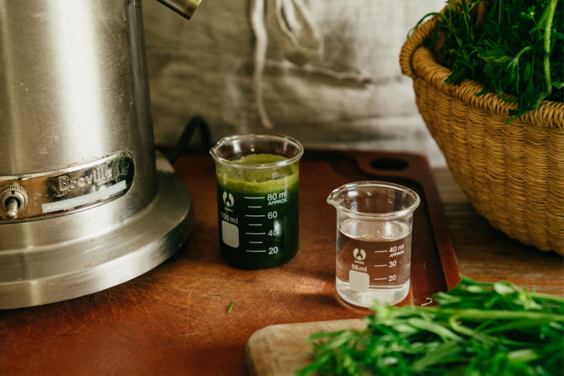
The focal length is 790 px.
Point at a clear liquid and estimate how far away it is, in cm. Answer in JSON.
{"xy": [373, 262], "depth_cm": 39.6}
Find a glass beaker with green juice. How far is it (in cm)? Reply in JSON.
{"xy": [258, 198], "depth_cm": 42.2}
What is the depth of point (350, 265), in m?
0.400
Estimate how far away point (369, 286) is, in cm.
40.0
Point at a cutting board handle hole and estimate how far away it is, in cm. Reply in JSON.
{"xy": [389, 164], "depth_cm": 57.1}
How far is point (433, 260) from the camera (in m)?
0.447
